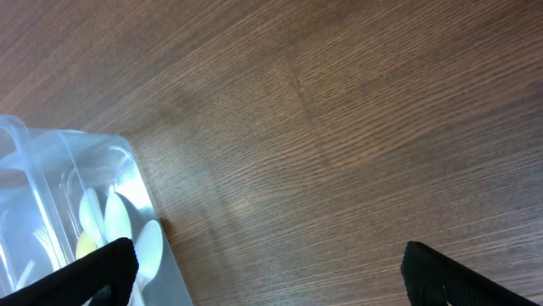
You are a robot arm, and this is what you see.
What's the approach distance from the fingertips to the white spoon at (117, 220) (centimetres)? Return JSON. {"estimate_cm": 14.7}
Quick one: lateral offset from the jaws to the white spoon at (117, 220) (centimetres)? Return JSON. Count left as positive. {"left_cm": 15.2}
